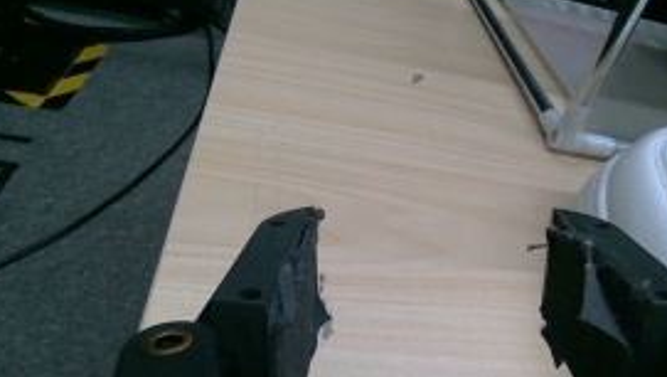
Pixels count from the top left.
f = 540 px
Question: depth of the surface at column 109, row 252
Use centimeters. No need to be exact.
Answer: Roughly 100 cm from the viewpoint.

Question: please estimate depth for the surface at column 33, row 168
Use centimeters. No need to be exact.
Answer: It's 113 cm away.

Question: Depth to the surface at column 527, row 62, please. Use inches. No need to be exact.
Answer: 15 in, roughly.

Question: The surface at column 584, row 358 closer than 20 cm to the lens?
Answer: yes

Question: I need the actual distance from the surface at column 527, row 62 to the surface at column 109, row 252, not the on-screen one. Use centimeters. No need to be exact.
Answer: About 85 cm, straight-line.

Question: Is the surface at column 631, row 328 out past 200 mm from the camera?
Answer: no

